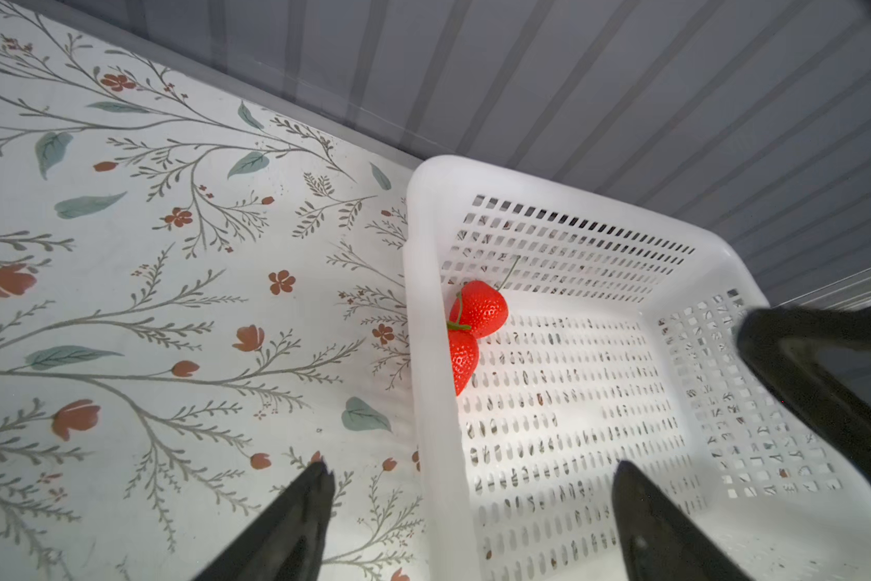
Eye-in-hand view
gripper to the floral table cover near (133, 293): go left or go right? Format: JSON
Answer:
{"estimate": "left"}
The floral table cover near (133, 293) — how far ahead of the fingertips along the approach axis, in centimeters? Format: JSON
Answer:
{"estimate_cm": 10.5}
